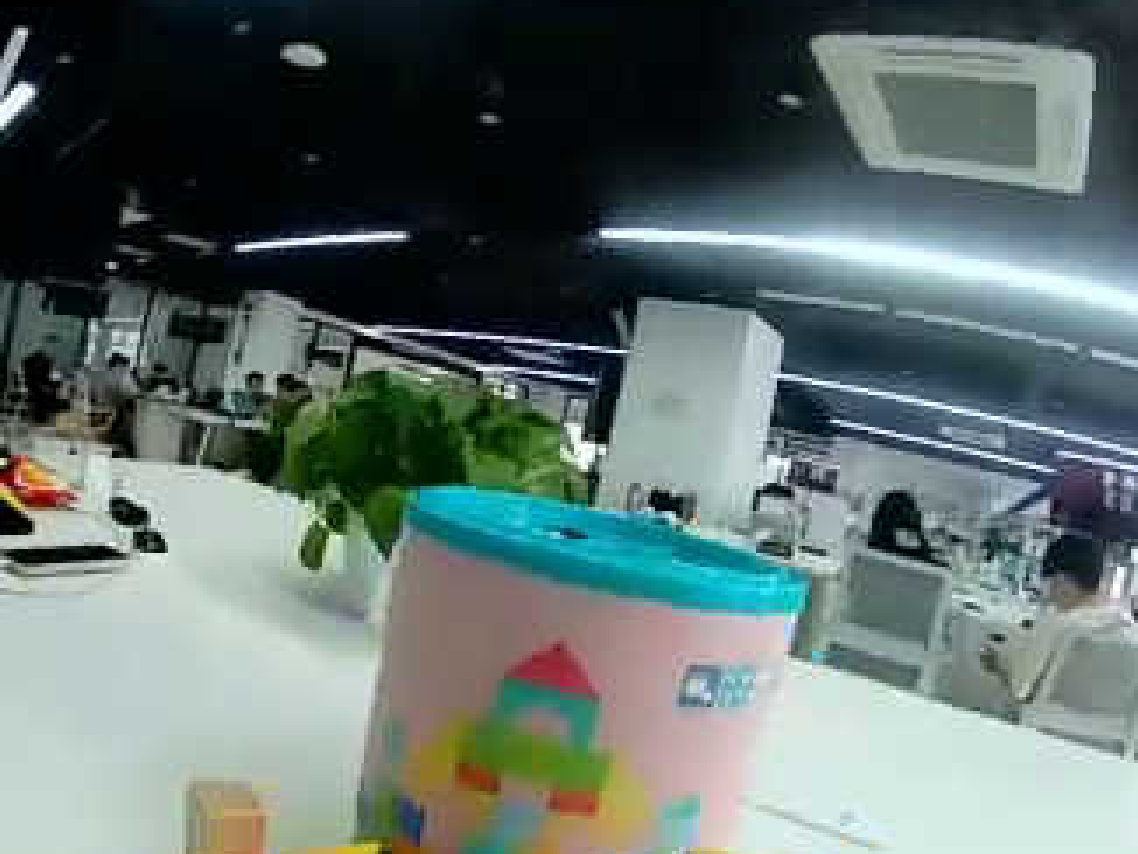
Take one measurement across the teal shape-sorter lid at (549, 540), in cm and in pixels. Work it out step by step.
Physical size ≈ 17.2 cm
Endpoints: (411, 515), (804, 588)
Apparent size = √((804 − 411)² + (588 − 515)²) = 400 px
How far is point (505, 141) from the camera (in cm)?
367.1
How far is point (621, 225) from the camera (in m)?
4.49
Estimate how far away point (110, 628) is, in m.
0.61
